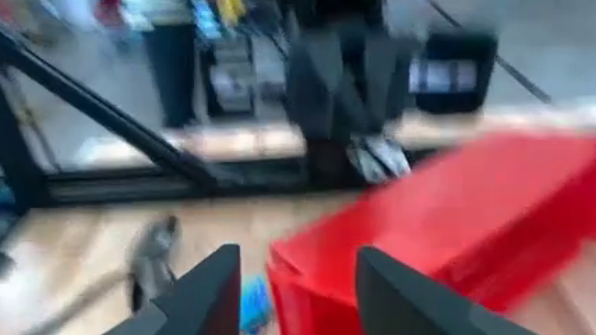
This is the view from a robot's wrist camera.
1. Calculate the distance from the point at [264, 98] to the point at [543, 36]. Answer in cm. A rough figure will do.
409 centimeters
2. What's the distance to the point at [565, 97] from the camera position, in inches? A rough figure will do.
112 inches
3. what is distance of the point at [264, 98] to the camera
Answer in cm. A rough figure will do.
31 centimeters
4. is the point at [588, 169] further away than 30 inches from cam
no
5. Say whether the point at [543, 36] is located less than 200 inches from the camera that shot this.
yes
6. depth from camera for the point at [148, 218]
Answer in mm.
494 millimeters
